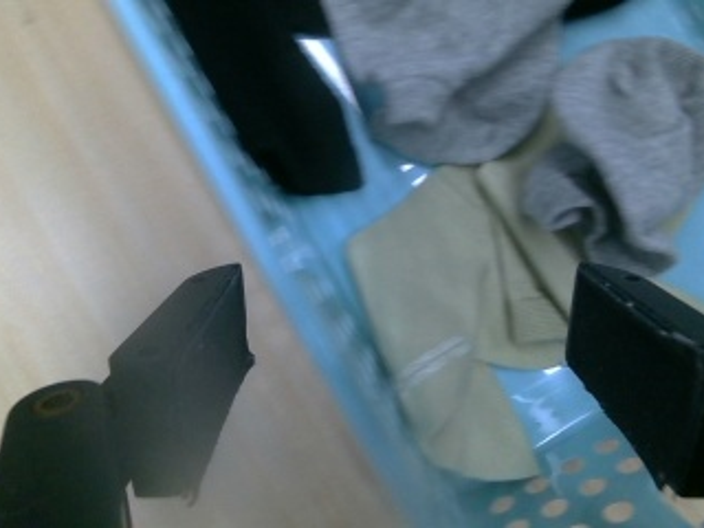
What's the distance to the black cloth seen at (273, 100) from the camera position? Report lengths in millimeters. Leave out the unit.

182

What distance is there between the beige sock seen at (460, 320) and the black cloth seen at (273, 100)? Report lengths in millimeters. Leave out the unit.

109

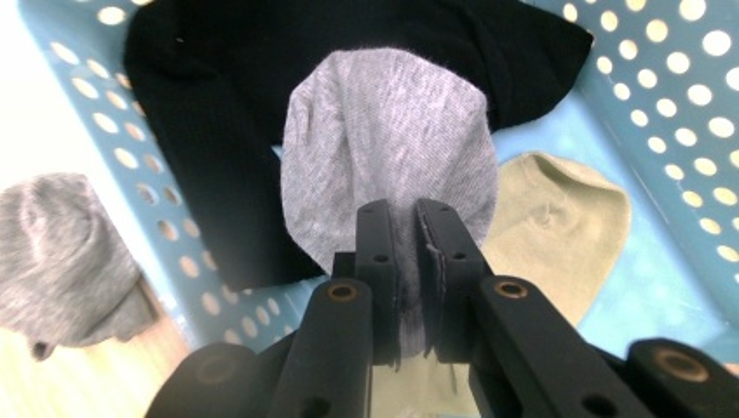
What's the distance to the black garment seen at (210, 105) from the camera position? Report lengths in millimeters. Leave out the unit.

179

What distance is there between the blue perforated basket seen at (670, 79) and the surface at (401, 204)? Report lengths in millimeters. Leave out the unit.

134

